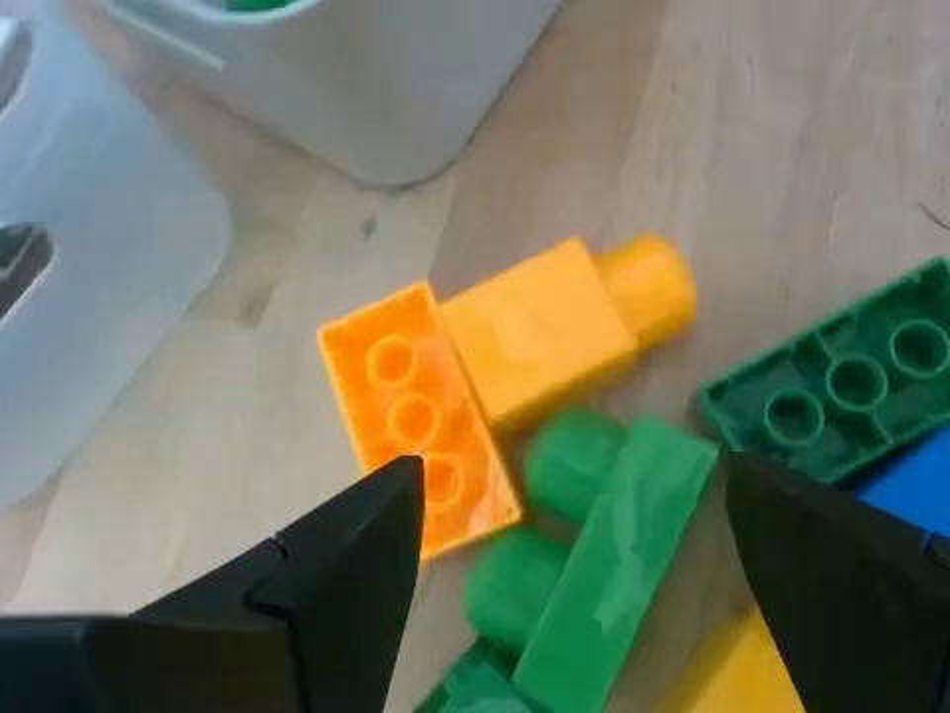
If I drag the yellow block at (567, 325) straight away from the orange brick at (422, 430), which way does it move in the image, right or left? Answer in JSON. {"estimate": "right"}
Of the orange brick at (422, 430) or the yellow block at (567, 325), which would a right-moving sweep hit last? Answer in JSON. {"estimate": "the yellow block"}
